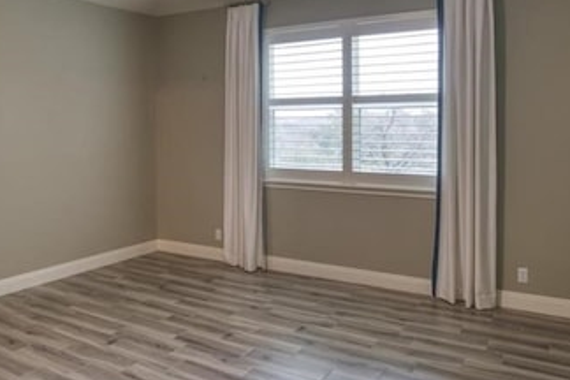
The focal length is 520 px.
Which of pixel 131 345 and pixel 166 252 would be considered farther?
pixel 166 252

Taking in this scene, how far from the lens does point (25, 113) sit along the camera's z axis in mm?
4682

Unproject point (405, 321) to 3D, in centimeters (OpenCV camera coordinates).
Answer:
(90, 98, 422)

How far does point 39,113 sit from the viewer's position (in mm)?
4808

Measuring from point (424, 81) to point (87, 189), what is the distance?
3.52 metres

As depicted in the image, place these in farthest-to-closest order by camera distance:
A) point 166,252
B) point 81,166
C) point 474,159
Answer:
1. point 166,252
2. point 81,166
3. point 474,159

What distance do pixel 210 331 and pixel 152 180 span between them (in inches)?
107

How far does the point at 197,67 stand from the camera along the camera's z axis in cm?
583

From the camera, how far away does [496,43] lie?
14.1ft

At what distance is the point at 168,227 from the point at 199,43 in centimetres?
222

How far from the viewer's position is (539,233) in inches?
172

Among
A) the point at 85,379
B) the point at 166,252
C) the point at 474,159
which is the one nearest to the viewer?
the point at 85,379

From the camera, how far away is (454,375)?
336 centimetres

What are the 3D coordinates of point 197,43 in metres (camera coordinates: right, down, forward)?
(-1.01, -1.69, 5.79)

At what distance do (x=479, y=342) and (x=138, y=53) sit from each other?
4.46 m

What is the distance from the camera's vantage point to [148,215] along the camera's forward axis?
6.18m

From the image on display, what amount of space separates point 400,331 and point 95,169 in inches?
134

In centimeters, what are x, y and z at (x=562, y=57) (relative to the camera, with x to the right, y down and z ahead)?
(213, -105, 414)

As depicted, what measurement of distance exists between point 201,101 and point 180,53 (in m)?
0.64

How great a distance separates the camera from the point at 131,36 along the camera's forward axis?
5710mm

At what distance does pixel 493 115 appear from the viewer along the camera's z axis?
4.31 metres

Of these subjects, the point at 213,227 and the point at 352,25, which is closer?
the point at 352,25

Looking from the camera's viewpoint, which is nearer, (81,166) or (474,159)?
(474,159)
